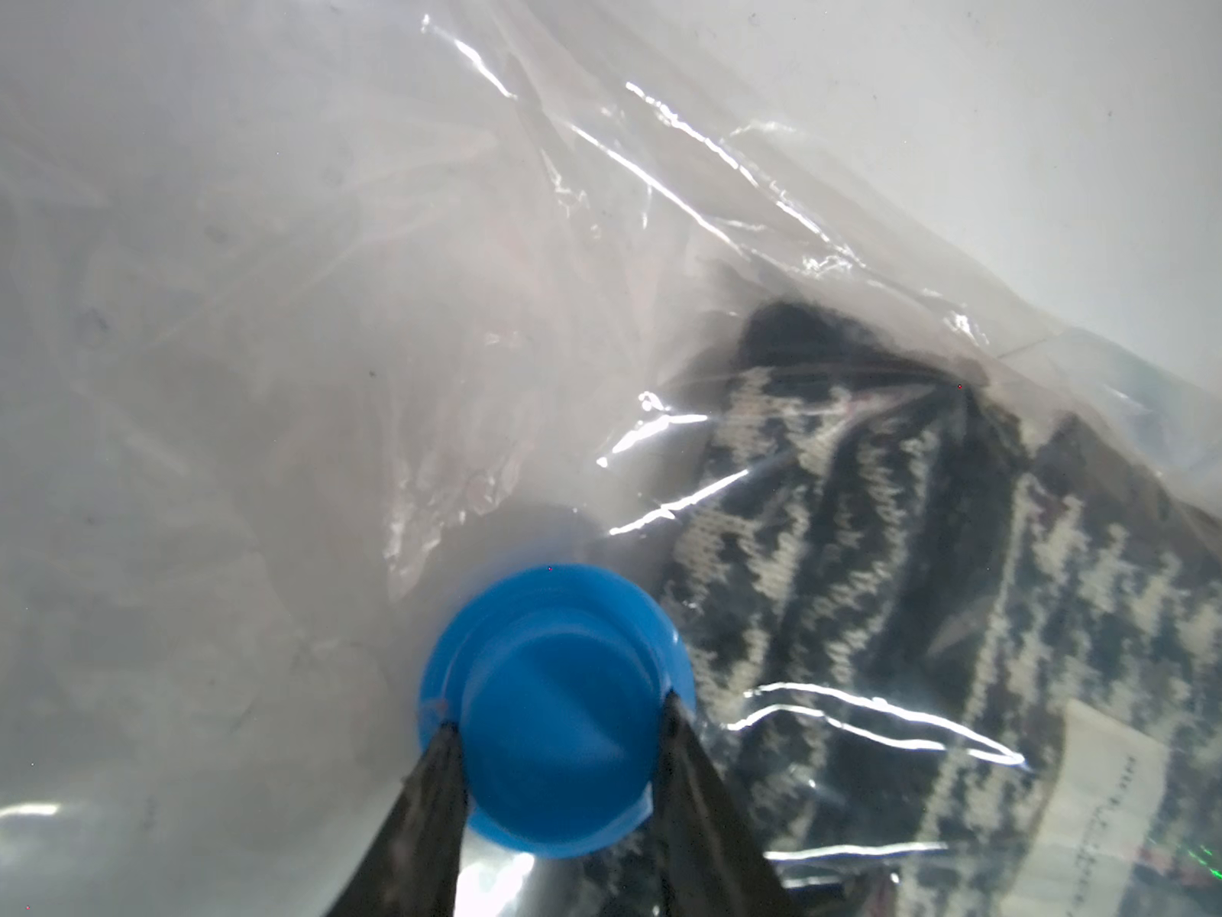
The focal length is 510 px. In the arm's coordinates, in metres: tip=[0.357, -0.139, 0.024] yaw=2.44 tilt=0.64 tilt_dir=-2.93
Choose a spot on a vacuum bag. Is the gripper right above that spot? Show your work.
Vacuum bag: at (224, 319)
Where the gripper would land: (556, 739)
Error right in the image ≈ -0.054 m
Error up in the image ≈ 0.071 m
Image right, in the arm's axes = (cos(yaw), sin(yaw)) = (cos(2.44), sin(2.44)) = (-0.764, 0.645)
Image up, in the arm's axes = (-sin(yaw), cos(yaw)) = (-0.645, -0.764)
Move = error right × image right + error up × image up = -0.054 × (-0.764, 0.645) + 0.071 × (-0.645, -0.764) = (-0.005, -0.089) m
Goal = tip + move = (0.357, -0.139) + (-0.005, -0.089) = (0.352, -0.228) m
Length of the move = √((-0.005)² + (-0.089)²) = 0.089 m
Lined up (within 0.02 m)? 0.089 ≥ 0.02, so no
